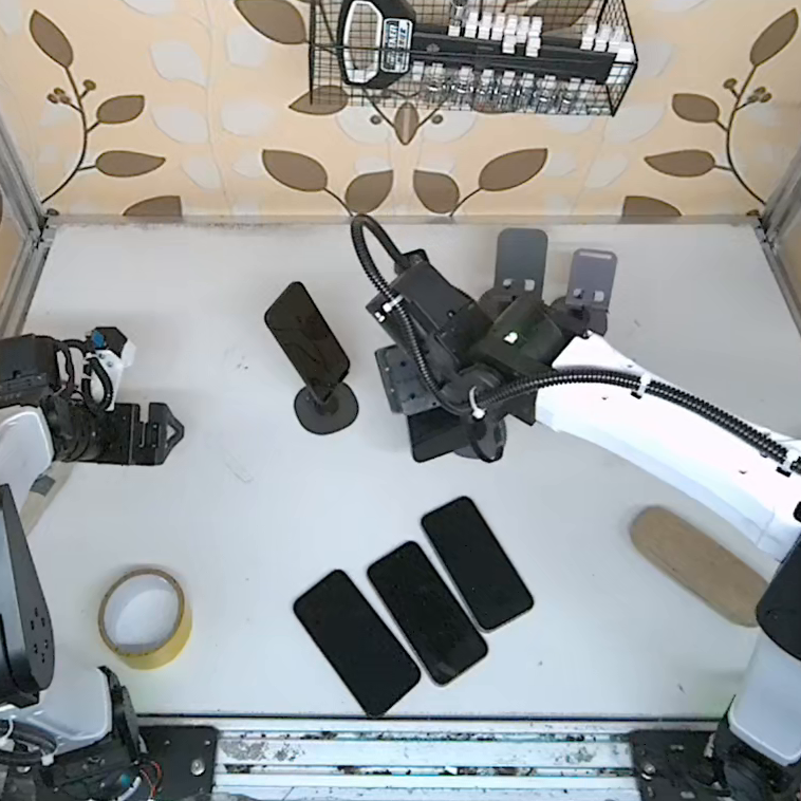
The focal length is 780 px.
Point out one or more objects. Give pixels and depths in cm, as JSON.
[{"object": "yellow tape roll", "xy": [148, 660], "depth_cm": 83.0}, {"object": "black handled tool in basket", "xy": [382, 40], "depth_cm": 85.6}, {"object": "back wire basket", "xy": [529, 22], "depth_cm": 82.5}]
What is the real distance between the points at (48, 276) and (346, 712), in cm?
74.7
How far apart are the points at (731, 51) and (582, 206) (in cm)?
30.9
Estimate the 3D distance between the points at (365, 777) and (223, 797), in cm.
13.7
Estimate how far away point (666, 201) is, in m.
1.24
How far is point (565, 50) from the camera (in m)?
0.84
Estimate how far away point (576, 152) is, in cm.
116.6
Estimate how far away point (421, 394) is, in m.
0.73
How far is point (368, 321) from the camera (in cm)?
63.1
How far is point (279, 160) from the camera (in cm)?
117.9
